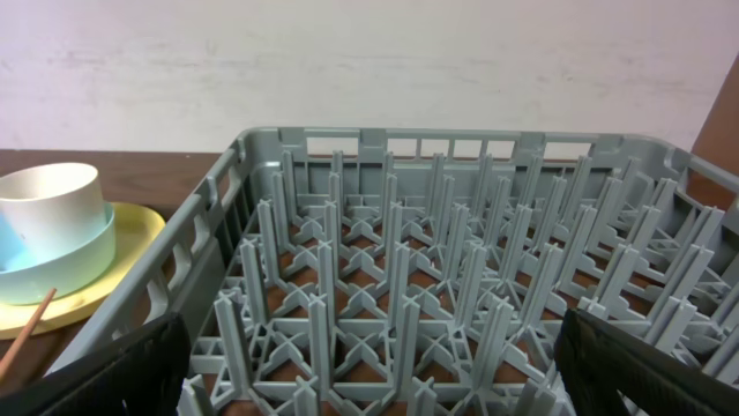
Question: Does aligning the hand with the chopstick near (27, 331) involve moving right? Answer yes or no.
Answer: No.

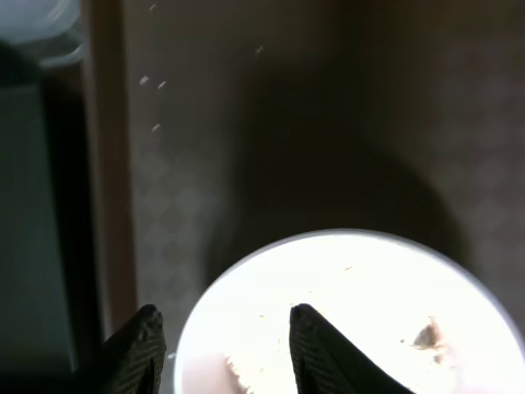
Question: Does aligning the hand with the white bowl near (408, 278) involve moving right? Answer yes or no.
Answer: Yes.

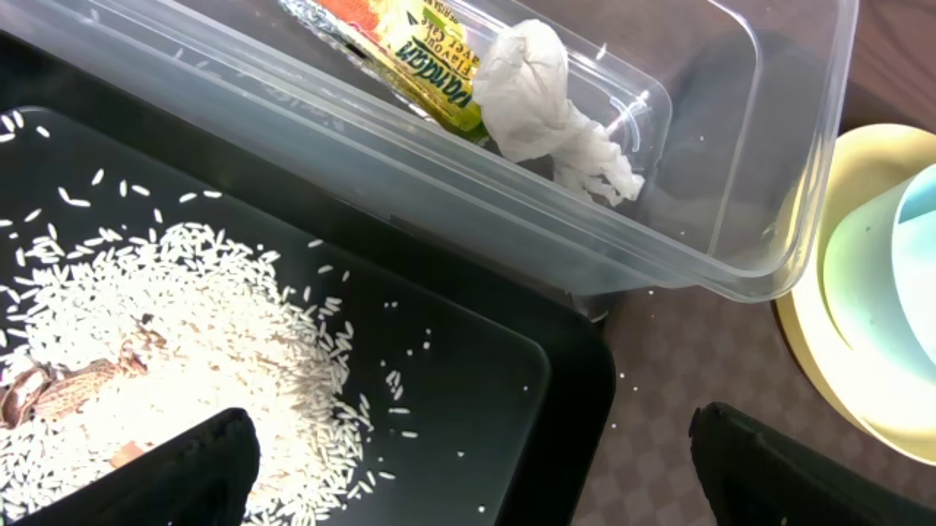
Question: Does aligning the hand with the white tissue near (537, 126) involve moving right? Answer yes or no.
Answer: Yes.

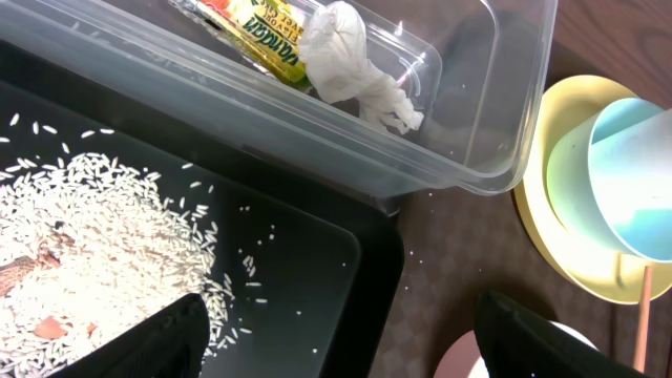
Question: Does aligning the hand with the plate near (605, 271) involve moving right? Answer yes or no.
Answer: Yes.

